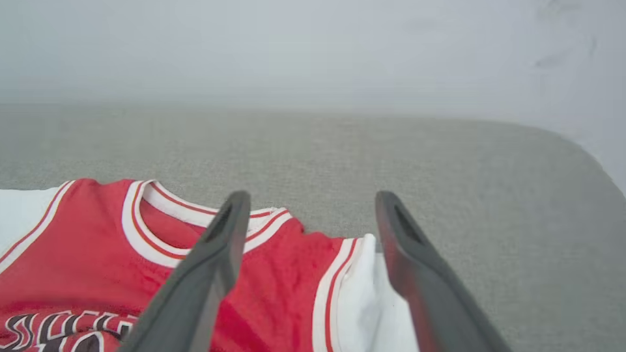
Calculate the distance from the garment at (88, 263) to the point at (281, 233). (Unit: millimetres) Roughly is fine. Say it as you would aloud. one hundred fifty-five millimetres
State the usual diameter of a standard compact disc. About 12 centimetres
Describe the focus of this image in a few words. Slightly soft and hazy
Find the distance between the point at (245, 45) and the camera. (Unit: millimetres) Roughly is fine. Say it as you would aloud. five hundred twenty-four millimetres
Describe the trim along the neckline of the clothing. The neckline has a white band with a thin red stripe running through it.
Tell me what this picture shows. A red and white shirt with lettering on its front lies on a grey surface, with two dark gripper fingers in front of it.
